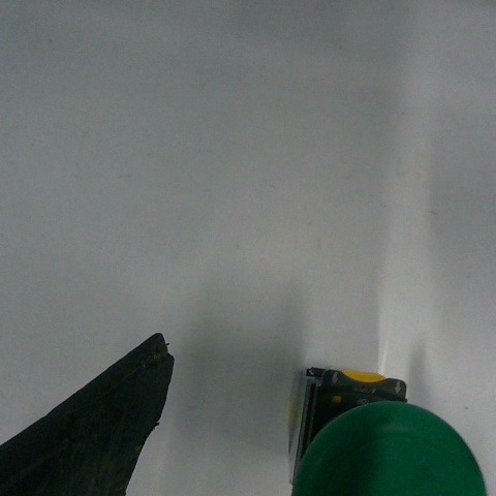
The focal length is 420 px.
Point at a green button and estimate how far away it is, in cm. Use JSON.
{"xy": [385, 448], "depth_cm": 7.4}
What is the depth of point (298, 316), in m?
0.152
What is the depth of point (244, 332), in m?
0.150
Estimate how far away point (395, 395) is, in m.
0.143
